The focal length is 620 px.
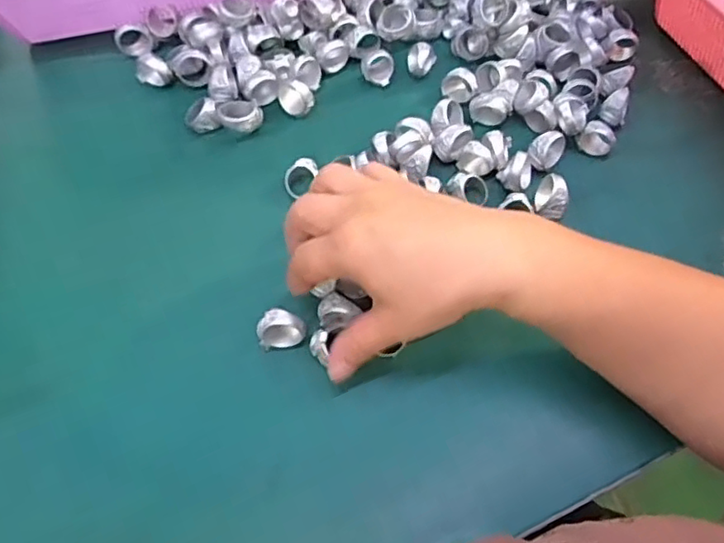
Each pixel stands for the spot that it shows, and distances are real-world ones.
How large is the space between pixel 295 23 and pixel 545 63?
0.621ft

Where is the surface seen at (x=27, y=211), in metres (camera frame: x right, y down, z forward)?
(-0.204, -0.040, 0.414)

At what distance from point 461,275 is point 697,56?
29.6 cm

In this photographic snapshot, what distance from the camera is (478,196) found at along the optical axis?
40.5cm

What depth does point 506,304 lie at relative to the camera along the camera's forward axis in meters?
0.29

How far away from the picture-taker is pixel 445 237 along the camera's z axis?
0.968 feet

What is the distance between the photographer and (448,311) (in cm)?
29.5

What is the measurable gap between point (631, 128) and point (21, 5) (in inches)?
17.39

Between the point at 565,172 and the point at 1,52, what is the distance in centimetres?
43.9

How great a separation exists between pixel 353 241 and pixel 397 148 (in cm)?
12.3

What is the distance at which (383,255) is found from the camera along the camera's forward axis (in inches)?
11.45

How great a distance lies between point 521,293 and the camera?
285 mm

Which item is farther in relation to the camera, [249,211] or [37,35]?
[37,35]

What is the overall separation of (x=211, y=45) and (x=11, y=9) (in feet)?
0.45

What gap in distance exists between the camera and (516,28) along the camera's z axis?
426 mm

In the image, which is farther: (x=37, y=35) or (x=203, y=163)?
(x=37, y=35)

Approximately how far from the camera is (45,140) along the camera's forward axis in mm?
446

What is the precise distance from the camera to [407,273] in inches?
11.40

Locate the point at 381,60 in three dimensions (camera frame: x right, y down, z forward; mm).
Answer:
(16, -158, 448)

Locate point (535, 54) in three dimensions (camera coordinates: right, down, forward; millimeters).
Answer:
(130, -163, 436)
